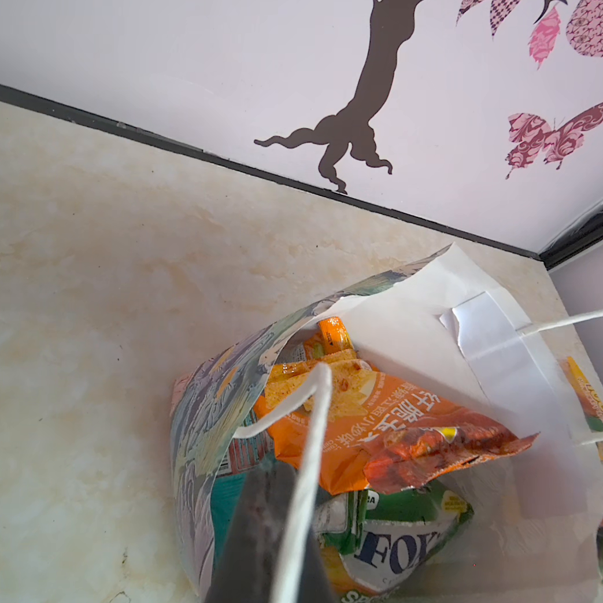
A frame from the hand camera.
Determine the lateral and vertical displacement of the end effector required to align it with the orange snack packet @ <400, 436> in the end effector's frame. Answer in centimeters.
Right: 7.5 cm, down: 8.1 cm.
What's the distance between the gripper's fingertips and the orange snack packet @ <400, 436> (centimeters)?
14.1 cm.
